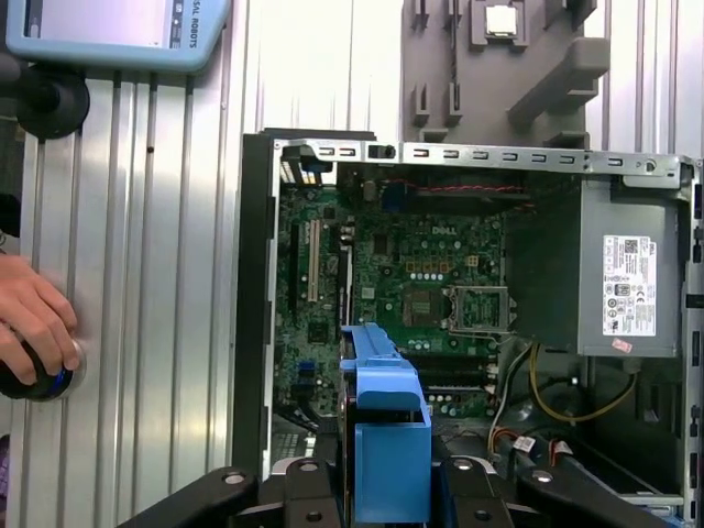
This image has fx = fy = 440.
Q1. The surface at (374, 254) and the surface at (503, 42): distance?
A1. 28 cm.

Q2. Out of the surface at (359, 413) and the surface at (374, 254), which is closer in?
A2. The surface at (359, 413).

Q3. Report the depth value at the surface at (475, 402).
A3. 48 cm.

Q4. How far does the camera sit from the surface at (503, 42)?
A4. 49 cm.

